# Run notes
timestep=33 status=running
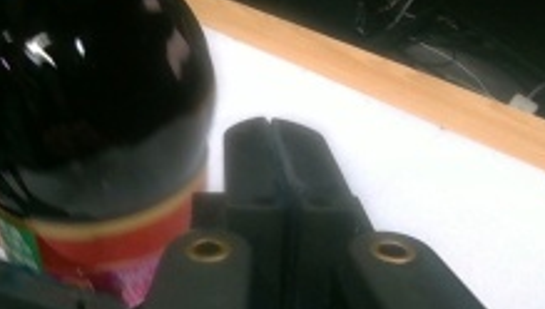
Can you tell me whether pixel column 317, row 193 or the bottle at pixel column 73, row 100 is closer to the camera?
pixel column 317, row 193
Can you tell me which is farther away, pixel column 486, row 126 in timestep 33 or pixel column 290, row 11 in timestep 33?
pixel column 290, row 11 in timestep 33
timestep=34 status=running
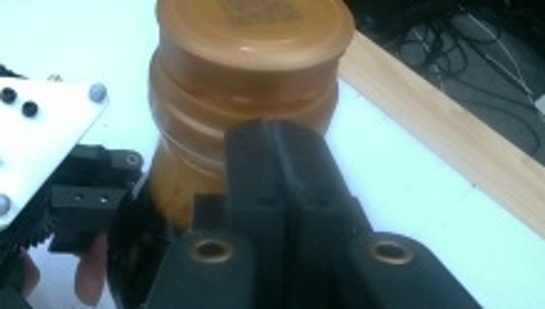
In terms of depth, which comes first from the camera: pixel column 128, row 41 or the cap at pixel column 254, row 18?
cap at pixel column 254, row 18
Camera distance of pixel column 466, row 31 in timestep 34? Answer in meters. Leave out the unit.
1.887
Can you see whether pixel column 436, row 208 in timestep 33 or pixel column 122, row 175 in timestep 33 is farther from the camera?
pixel column 436, row 208 in timestep 33
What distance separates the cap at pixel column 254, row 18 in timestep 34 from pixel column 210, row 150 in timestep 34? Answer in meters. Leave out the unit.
0.028
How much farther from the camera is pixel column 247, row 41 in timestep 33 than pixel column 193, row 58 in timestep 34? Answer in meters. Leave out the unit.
0.418
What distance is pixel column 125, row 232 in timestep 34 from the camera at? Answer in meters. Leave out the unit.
0.158
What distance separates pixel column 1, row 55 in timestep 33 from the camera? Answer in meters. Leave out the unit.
0.103
